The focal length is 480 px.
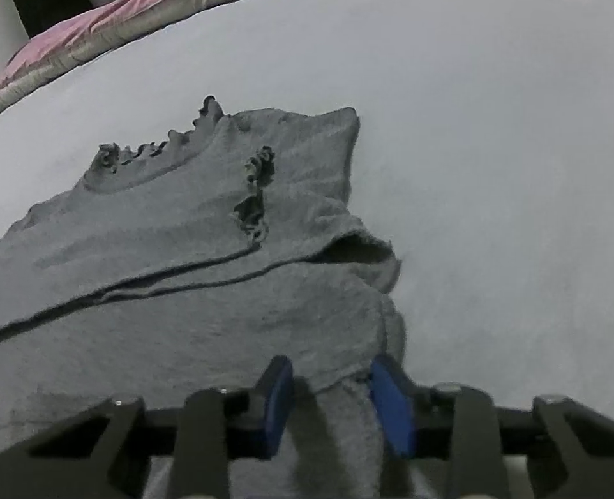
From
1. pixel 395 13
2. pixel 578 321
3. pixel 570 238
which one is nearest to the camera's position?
pixel 578 321

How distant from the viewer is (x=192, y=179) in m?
0.32

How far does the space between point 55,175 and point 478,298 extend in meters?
0.47

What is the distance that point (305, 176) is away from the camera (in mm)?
262

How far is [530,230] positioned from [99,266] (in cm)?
23.8

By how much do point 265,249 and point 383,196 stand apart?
0.218ft

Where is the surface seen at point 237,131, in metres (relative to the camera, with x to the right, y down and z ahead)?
(-0.053, -0.088, 0.345)

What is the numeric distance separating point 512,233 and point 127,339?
188mm

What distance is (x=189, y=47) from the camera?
67.0cm

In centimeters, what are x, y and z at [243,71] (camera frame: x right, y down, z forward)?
(-6.8, -18.7, 47.5)

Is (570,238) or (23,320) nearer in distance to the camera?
(570,238)

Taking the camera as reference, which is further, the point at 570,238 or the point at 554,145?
the point at 554,145

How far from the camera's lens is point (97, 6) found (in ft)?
7.20

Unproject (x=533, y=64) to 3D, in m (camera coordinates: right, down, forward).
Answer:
(0.158, -0.133, 0.292)

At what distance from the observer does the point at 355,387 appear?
14.7 cm

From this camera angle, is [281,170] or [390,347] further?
[281,170]

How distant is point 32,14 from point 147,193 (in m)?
2.46

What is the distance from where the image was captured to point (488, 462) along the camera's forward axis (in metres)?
0.07

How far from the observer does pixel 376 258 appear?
206mm

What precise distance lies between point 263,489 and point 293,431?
0.071 feet

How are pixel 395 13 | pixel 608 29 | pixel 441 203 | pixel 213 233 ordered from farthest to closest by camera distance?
pixel 395 13
pixel 608 29
pixel 213 233
pixel 441 203

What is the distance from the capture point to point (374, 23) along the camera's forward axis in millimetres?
460

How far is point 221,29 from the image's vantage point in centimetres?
67.9
